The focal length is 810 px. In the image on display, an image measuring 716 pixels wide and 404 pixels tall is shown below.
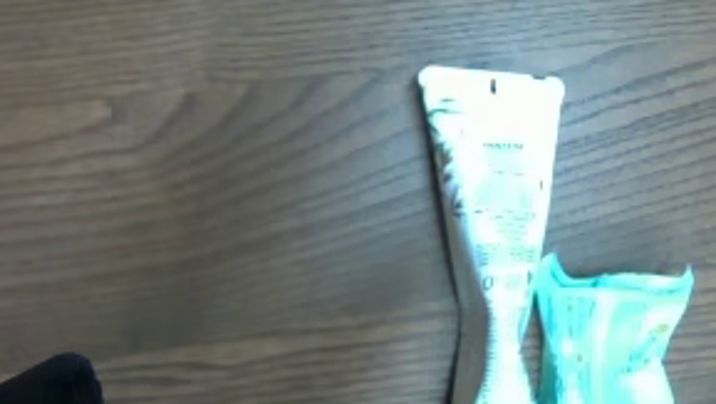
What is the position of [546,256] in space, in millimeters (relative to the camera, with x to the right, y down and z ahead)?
(92, 27, 388)

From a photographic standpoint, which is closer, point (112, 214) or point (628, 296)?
point (628, 296)

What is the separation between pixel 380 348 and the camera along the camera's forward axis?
1.358 ft

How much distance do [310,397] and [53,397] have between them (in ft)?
1.074

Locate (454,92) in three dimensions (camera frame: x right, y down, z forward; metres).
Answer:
(0.048, -0.053, 0.390)

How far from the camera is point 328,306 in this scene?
0.414 meters

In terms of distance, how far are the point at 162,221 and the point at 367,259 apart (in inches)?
3.95

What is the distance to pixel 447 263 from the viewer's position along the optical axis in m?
0.412

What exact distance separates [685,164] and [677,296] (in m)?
0.074

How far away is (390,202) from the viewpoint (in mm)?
412

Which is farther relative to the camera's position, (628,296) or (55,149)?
(55,149)

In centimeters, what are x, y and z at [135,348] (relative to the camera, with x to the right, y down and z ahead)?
(-10.2, 6.8, 41.8)

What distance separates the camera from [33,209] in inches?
16.47

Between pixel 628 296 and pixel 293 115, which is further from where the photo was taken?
pixel 293 115

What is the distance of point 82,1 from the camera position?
0.416 meters

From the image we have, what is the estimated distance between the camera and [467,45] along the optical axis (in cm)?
41.0

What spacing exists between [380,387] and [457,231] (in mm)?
90

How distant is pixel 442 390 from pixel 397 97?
149mm

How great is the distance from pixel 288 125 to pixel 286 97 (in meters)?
0.014

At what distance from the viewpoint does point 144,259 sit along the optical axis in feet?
1.368

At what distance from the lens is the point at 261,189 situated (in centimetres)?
41.5
